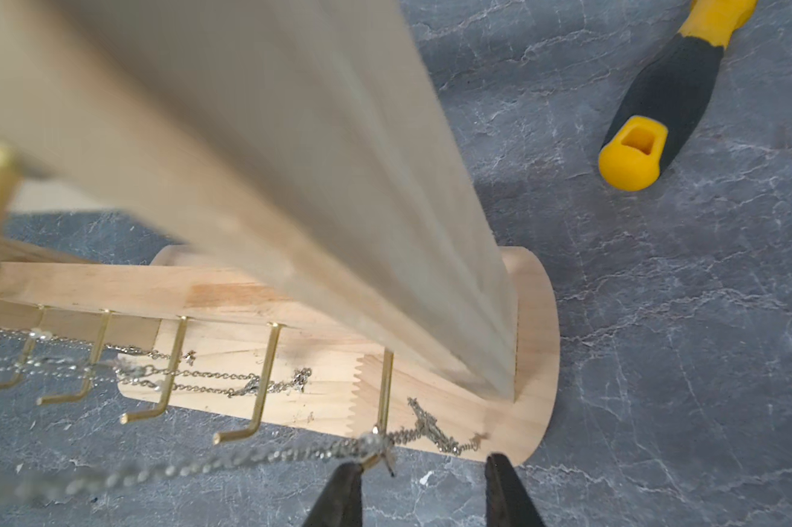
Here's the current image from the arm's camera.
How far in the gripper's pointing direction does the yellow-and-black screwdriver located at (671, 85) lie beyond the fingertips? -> Close to 12.7 cm.
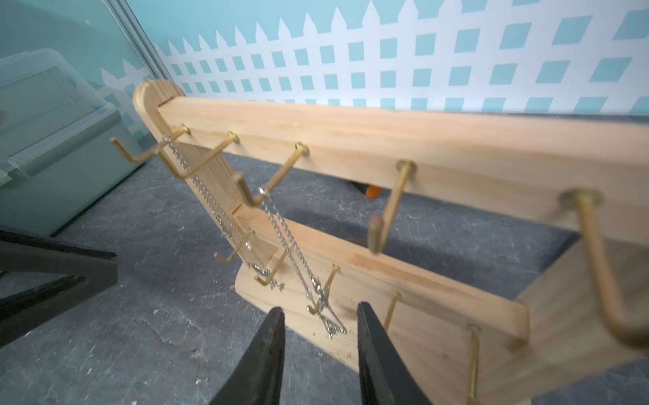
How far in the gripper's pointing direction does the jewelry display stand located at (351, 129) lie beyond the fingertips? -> Close to 1.7 cm.
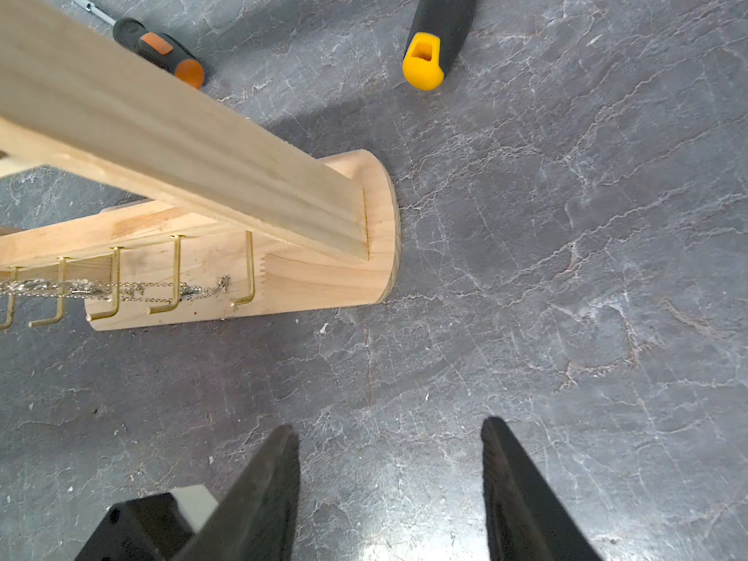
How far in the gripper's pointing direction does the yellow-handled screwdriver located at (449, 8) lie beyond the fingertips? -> Close to 19.6 cm.
